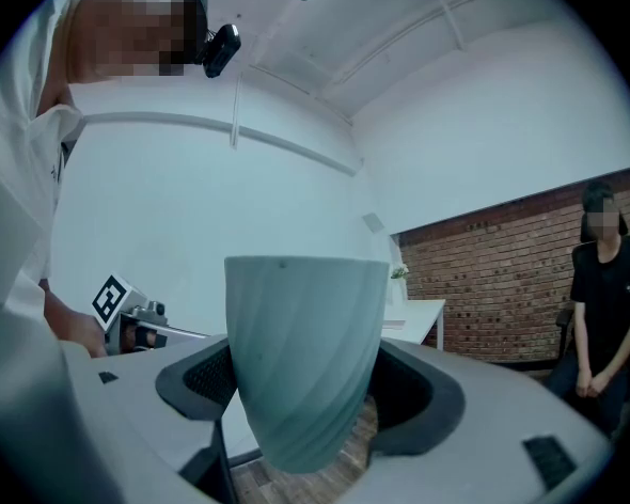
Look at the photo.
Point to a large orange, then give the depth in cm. not found
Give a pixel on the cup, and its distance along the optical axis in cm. (303, 351), 6.3 centimetres
